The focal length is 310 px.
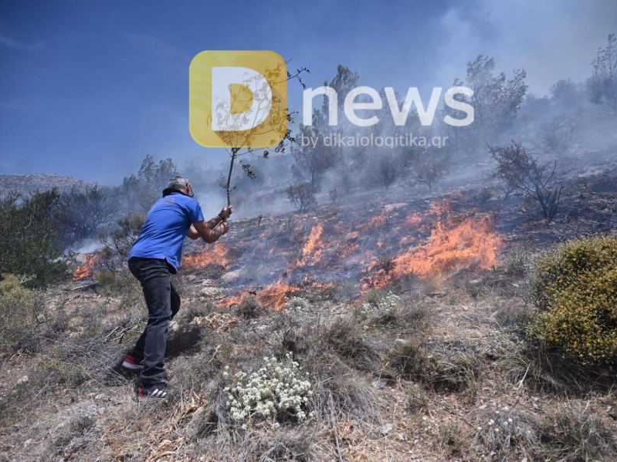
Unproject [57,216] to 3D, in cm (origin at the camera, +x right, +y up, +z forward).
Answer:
(-1147, 68, 1458)

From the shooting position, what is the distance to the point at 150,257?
9.55ft

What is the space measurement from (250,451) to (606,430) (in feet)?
7.29

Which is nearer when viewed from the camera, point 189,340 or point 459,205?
point 189,340

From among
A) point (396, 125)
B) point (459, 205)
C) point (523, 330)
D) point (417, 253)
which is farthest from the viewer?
point (396, 125)

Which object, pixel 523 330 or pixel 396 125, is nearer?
pixel 523 330

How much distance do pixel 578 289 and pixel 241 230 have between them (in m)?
12.2

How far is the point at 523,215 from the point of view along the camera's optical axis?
861 centimetres

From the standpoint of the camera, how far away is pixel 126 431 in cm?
238

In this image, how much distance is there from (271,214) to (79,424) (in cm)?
1635

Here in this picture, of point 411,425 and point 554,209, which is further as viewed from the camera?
point 554,209

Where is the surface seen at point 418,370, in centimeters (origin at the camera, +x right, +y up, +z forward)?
(100, -126, 276)

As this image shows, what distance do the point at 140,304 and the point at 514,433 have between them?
210 inches

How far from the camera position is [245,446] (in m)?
2.08

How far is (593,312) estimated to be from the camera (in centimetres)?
238

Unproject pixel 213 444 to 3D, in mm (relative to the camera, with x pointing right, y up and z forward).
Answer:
(-655, -1484, 2168)

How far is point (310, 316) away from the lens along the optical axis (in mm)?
3567

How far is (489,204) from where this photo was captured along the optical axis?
422 inches

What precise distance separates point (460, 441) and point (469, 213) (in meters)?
9.14

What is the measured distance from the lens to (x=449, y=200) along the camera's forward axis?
12374mm

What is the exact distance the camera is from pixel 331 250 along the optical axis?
28.0 feet

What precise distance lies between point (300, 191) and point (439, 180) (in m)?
8.70

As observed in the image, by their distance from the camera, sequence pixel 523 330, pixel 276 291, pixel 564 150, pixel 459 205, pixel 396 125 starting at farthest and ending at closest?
pixel 396 125
pixel 564 150
pixel 459 205
pixel 276 291
pixel 523 330
